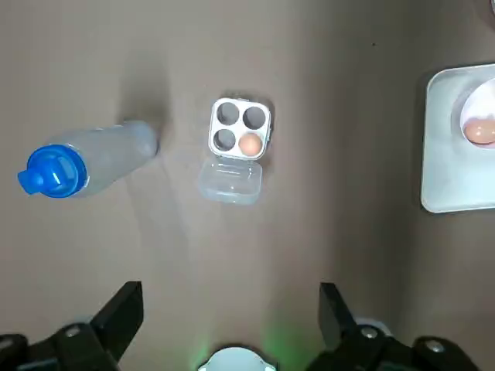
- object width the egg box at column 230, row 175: 10 centimeters.
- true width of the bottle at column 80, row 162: 9 centimeters.
